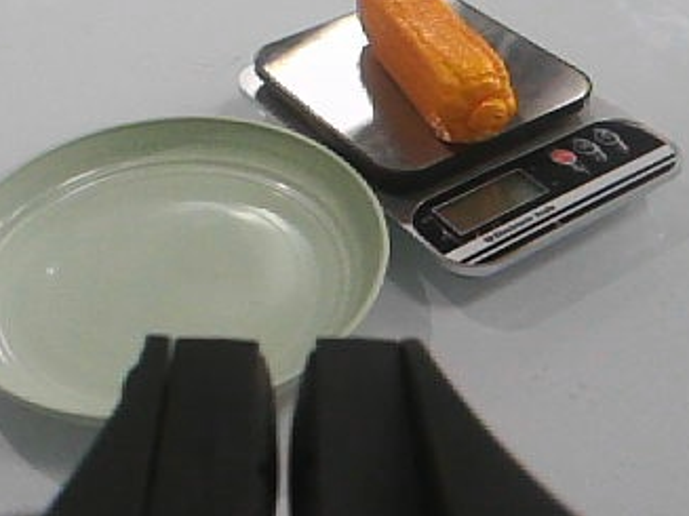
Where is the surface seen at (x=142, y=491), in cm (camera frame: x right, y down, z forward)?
(-1.7, 1.9, 8.6)

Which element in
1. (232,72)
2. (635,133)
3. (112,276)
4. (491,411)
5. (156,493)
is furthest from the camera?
(232,72)

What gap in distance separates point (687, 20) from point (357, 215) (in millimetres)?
301

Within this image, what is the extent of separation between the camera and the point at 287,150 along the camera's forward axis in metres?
0.51

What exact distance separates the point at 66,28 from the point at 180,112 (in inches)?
5.28

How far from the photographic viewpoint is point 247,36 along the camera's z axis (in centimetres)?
64.5

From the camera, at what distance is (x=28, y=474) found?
0.40m

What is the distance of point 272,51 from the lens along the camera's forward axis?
0.56m

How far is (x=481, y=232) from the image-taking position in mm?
467

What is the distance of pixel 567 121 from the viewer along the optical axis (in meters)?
0.53

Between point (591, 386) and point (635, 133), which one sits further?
point (635, 133)

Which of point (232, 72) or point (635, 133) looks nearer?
point (635, 133)

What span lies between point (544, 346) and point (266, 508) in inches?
14.76

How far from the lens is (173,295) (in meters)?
0.46

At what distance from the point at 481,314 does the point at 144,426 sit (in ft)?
1.24

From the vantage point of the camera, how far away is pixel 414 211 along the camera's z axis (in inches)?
18.81

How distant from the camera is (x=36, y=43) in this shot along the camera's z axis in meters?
0.64

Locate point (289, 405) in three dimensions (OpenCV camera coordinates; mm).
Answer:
(-22, 59, 419)

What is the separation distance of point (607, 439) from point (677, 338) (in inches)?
2.60

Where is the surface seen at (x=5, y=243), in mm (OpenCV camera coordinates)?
(-158, -7, 475)

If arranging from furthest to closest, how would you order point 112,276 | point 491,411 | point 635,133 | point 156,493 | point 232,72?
point 232,72, point 635,133, point 112,276, point 491,411, point 156,493

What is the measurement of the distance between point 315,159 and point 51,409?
0.605 feet
